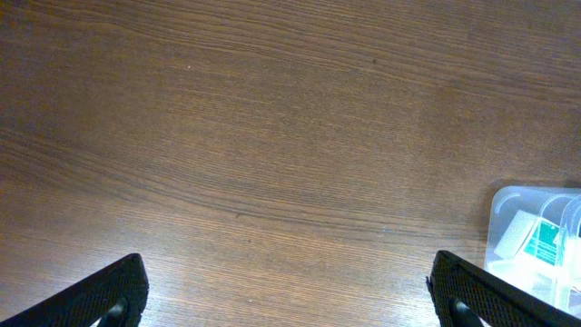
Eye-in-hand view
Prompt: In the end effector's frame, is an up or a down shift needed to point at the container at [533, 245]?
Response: down

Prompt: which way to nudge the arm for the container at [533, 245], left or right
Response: right

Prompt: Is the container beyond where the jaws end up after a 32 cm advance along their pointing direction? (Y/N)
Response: N

